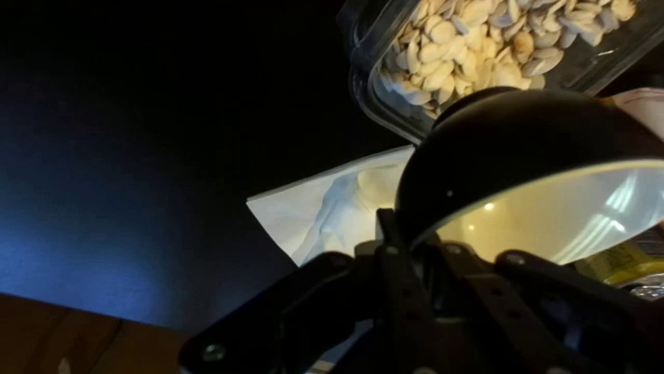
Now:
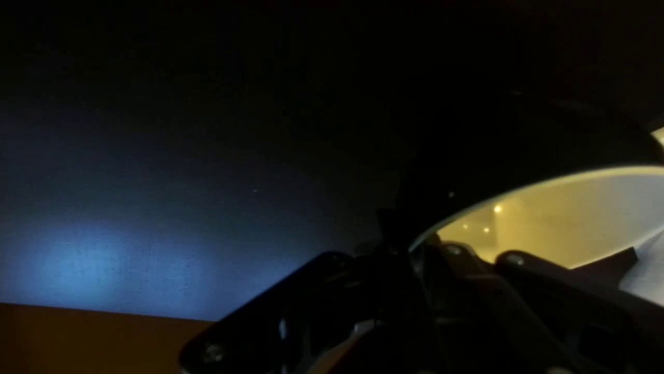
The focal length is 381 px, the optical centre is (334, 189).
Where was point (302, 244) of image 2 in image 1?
[43, 217]
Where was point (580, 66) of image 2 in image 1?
[216, 135]
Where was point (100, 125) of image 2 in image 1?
out of view
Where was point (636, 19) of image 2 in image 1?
[238, 117]
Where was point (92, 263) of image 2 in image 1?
out of view
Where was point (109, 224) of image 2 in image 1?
out of view
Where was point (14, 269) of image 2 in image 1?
out of view
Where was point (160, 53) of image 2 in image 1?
out of view
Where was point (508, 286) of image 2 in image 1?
on the gripper
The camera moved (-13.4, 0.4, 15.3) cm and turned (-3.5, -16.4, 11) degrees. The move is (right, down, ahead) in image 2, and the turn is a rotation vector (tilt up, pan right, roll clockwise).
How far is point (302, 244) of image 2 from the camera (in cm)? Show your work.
Match in image 1: (43, 217)
Lens distortion: small
Corrected for the turn = (43, 217) rotated by (3.5, 16.4, -11) degrees = (195, 228)
Disparity in x = 195 - 302 = -107 px
Pixels from centre = 195 - 334 = -139 px
Depth = (focal length · move right - pixels from centre · move ahead) / disparity = (381 · (-13.4) - (-139) · 15.3) / (-107) = (-5105.4 - (-2126.7)) / (-107) = -2978.7 / (-107) = 27.8 cm
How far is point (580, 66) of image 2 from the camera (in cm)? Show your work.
Match in image 1: (216, 135)
Lens distortion: small
Corrected for the turn = (216, 135) rotated by (3.5, 16.4, -11) degrees = (318, 127)
Disparity in x = 318 - 580 = -262 px
Pixels from centre = 318 - 334 = -16 px
Depth = (focal length · move right - pixels from centre · move ahead) / disparity = (381 · (-13.4) - (-16) · 15.3) / (-262) = (-5105.4 - (-244.8)) / (-262) = -4860.6 / (-262) = 18.6 cm
